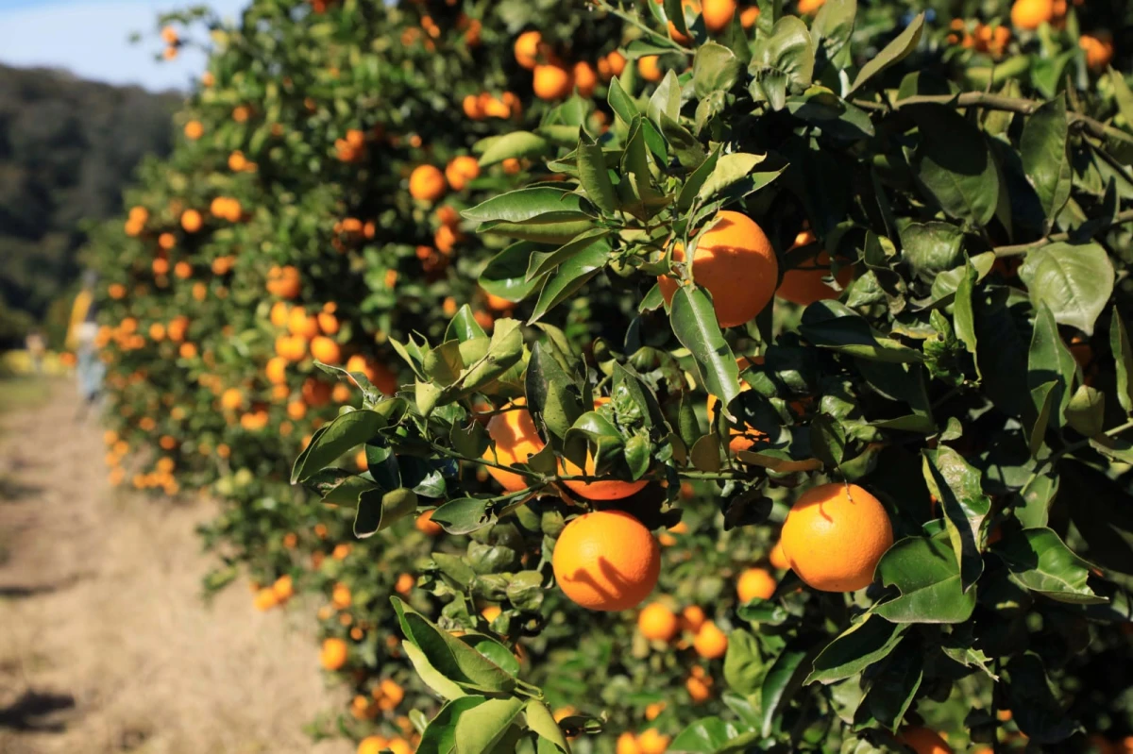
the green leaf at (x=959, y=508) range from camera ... 796 millimeters
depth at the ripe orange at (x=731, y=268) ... 795 millimeters
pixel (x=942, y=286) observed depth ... 842 millimeters
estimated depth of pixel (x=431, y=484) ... 823 millimeters
